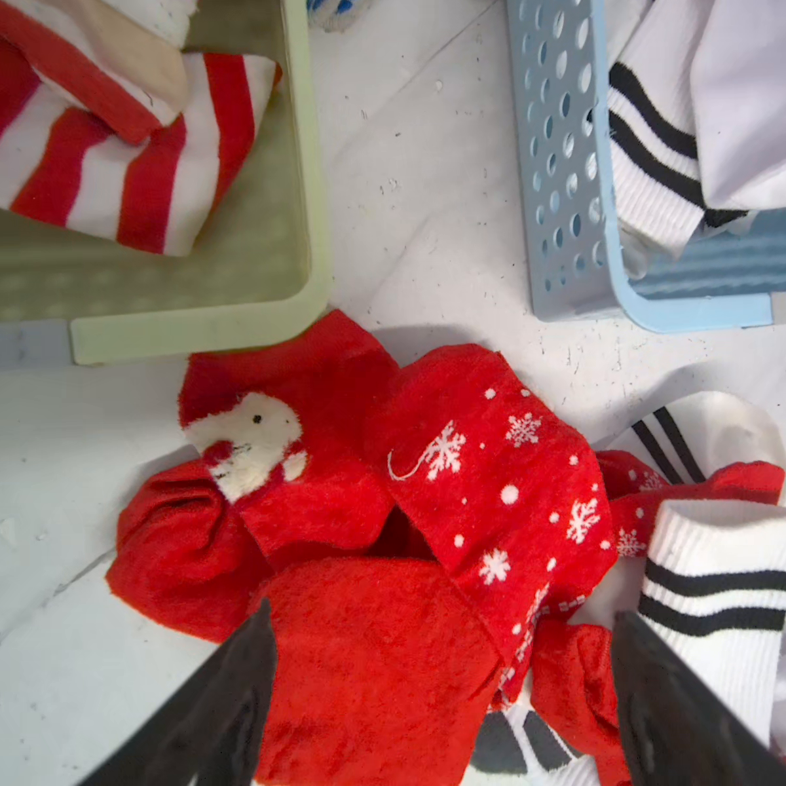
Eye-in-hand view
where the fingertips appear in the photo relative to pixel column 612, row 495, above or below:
Below
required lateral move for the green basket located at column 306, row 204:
Left
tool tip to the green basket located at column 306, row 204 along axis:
7.0 centimetres
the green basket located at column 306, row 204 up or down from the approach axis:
Up
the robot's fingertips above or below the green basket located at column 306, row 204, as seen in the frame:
Below
